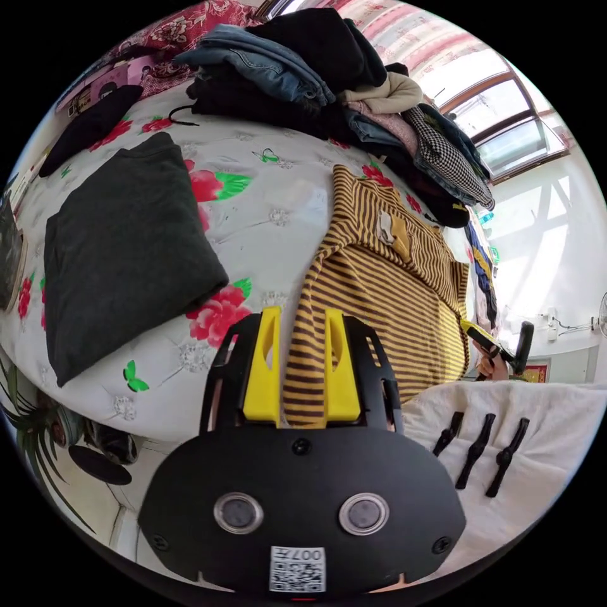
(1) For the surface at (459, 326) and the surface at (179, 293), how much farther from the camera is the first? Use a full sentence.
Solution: The camera's distance to the surface at (459, 326) is greater than its distance to the surface at (179, 293) by 33.4 centimeters.
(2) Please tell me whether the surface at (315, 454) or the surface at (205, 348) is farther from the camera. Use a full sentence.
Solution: Measured from the camera, the farther of the surface at (315, 454) and the surface at (205, 348) is the surface at (205, 348).
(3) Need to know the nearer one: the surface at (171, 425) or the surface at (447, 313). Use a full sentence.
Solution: For the surface at (171, 425) versus the surface at (447, 313), closer to the camera is the surface at (171, 425).
